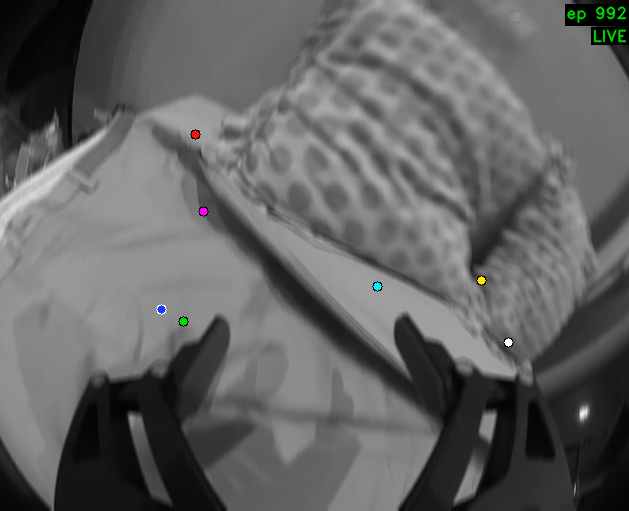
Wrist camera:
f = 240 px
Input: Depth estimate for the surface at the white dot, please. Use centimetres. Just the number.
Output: 36
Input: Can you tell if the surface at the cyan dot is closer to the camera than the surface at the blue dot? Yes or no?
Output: No
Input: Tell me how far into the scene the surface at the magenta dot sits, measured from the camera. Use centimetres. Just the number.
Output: 19
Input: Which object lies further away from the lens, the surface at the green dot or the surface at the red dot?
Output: surface at the red dot
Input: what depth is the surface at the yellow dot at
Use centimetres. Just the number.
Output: 40
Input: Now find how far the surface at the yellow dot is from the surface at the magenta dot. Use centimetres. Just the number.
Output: 49
